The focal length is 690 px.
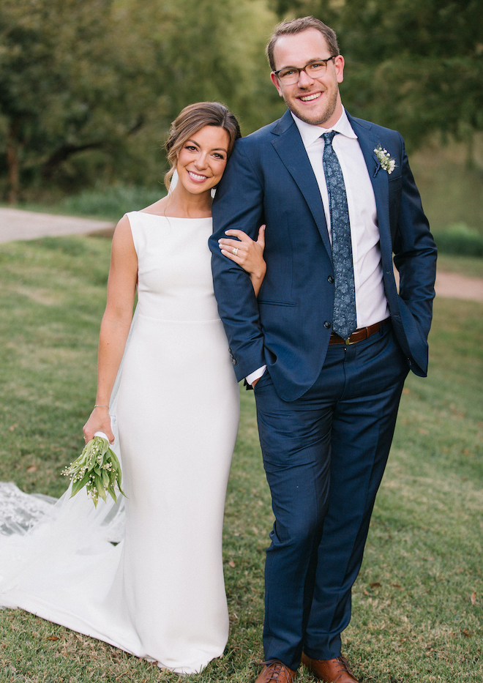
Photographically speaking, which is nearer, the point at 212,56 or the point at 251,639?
the point at 251,639

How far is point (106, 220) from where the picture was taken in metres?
14.7

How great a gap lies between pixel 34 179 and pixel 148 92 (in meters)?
4.91

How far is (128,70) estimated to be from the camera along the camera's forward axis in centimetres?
2125

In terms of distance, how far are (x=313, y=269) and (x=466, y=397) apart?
6179 mm

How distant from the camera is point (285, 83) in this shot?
270cm

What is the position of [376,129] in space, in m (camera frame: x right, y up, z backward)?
(0.56, 0.88, -2.88)

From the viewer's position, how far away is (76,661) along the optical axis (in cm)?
286

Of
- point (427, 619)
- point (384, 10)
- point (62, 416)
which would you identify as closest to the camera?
point (427, 619)

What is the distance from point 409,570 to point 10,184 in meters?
21.1

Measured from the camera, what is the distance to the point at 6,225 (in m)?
12.8

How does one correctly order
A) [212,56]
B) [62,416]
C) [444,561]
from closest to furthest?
[444,561] → [62,416] → [212,56]

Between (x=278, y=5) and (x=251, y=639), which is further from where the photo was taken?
(x=278, y=5)

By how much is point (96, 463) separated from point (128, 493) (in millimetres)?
333

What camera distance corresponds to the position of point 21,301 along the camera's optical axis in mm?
8789

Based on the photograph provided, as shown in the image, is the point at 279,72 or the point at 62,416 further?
the point at 62,416

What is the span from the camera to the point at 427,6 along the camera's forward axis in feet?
31.6

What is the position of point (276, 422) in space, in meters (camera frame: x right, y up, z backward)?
(0.14, -0.31, -2.65)

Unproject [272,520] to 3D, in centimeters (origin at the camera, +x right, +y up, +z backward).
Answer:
(20, -114, -443)

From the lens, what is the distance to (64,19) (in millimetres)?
18938

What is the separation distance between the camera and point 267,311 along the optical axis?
8.94ft

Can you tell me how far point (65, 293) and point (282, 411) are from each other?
728 cm

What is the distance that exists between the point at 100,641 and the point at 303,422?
1367mm
